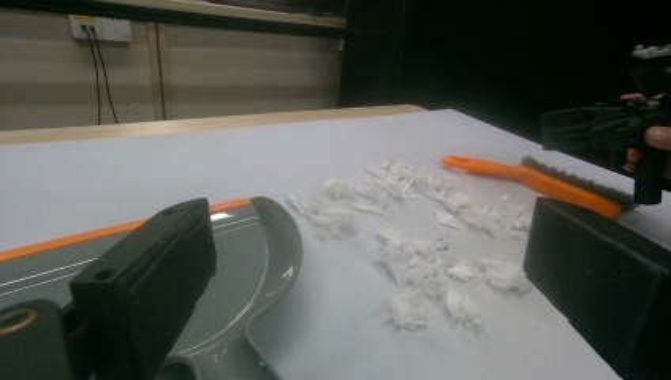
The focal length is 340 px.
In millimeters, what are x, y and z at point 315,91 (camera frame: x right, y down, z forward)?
(-104, -514, 1780)

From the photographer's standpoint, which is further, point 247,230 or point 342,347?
point 247,230

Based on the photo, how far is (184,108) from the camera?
146.1 centimetres

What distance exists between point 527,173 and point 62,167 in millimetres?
517

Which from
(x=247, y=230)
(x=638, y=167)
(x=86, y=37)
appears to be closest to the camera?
(x=247, y=230)

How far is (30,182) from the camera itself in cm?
28.7

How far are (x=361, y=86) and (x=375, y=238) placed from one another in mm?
1437

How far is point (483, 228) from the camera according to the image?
33.3 cm

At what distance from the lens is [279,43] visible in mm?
1559

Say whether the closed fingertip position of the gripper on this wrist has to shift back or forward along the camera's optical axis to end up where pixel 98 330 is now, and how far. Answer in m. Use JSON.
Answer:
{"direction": "back", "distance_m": 0.055}

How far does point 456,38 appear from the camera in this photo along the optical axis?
120.4 centimetres

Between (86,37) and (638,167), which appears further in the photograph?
(86,37)

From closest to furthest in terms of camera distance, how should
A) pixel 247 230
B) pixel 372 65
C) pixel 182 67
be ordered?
pixel 247 230 → pixel 182 67 → pixel 372 65

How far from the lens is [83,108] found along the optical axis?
3.941ft

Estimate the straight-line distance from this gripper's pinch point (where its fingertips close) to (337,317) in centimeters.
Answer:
12.6

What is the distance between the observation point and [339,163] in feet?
1.354

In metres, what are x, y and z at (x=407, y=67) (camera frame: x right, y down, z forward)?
(0.306, -0.525, 1.463)

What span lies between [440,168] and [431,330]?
27.3 cm

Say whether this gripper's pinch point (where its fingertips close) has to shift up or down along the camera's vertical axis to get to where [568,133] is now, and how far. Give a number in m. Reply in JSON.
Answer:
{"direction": "up", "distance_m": 0.069}

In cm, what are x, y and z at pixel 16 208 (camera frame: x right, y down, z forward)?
(-24.1, 1.3, 25.8)

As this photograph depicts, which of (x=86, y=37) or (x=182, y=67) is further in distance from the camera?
(x=182, y=67)

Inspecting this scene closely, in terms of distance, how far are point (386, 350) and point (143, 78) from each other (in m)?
1.440

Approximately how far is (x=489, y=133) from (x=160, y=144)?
54.7cm

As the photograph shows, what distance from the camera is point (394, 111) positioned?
2.384ft

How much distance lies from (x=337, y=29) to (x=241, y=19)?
43.7 cm

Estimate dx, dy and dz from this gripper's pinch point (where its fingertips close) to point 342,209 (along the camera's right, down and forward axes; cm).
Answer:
(-0.3, 1.1, 21.0)

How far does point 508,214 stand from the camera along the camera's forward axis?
1.204ft
